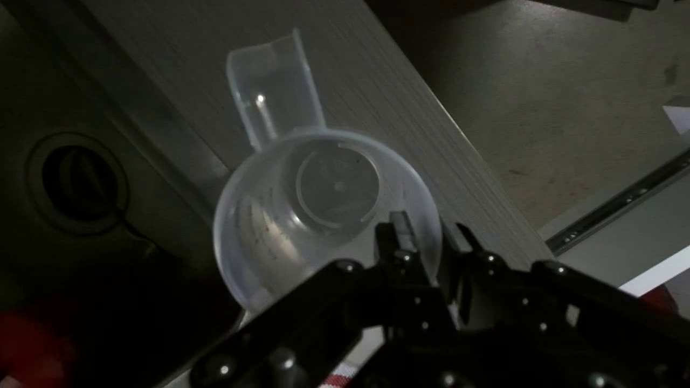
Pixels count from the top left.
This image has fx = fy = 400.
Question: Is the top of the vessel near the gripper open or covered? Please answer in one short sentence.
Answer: The top of the vessel is open.

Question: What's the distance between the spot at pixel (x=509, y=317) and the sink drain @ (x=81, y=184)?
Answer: 47.4 cm.

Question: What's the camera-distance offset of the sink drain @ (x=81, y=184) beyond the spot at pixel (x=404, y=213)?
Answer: 26.9 cm.

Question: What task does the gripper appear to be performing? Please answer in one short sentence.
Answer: The gripper appears to be grasping or handling a clear measuring cup or jug beside a sink.

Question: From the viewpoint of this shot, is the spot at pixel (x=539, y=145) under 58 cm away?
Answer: No.

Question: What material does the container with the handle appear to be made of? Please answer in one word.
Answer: Plastic

